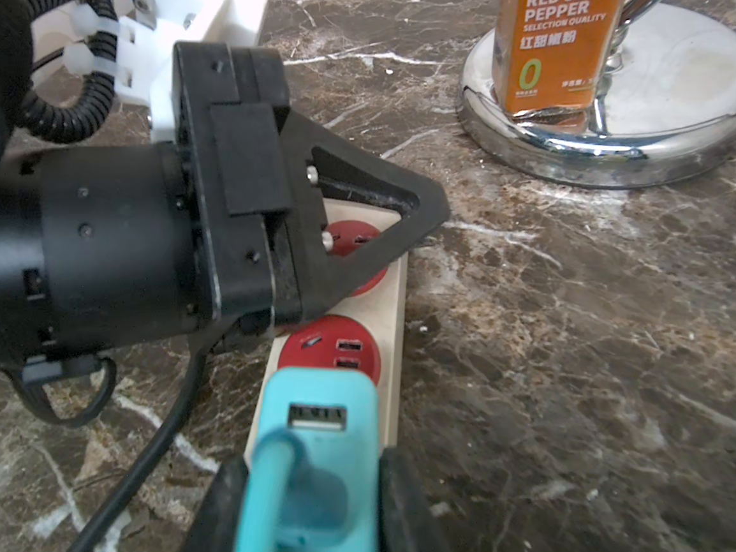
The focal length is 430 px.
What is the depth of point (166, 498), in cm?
16.3
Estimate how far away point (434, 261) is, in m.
0.204
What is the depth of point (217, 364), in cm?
19.4
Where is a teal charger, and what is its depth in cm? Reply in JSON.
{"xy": [307, 525], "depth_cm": 7.5}
